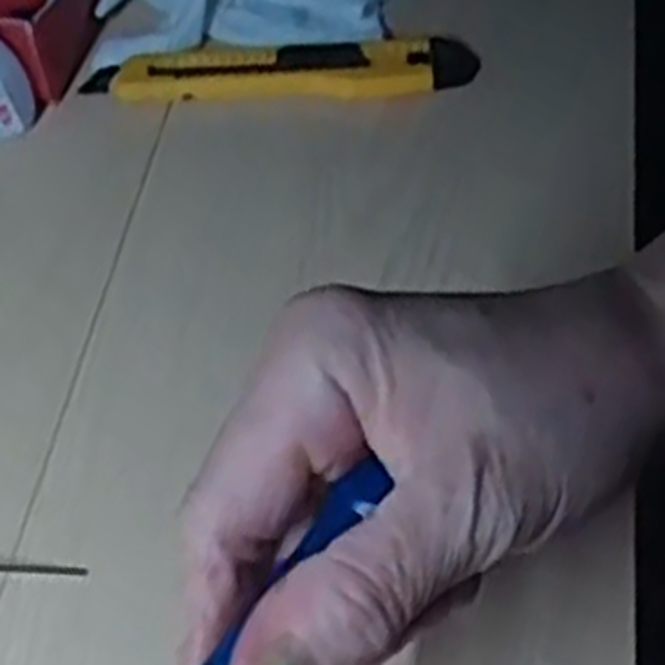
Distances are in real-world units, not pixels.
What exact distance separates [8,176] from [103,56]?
70 mm

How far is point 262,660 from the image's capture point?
0.25 metres

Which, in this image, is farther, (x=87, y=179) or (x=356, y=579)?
(x=87, y=179)

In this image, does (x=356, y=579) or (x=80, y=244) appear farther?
(x=80, y=244)

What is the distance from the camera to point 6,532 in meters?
0.42

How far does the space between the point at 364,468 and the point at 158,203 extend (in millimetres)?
245

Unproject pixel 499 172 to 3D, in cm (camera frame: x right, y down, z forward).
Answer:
(6.6, -6.4, 50.8)

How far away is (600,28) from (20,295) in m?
0.26

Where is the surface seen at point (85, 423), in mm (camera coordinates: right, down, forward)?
(-84, 31, 444)

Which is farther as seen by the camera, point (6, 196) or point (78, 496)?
point (6, 196)

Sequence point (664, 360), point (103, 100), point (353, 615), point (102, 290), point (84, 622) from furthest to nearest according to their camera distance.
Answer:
point (103, 100) > point (102, 290) > point (84, 622) > point (664, 360) > point (353, 615)

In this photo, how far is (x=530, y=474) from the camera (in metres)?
0.27

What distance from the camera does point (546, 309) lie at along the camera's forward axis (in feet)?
0.96

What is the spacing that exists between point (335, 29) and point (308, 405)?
12.35 inches

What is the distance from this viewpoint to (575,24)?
1.758 feet

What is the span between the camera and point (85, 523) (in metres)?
0.42

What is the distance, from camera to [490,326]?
28.1 cm

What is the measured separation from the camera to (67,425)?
0.44m

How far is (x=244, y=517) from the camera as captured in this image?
0.900 feet

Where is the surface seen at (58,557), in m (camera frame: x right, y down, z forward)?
(-0.087, 0.071, 0.414)

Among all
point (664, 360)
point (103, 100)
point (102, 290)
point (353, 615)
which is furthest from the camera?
point (103, 100)

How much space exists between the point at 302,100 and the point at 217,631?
1.013 feet

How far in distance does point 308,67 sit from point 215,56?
40 mm
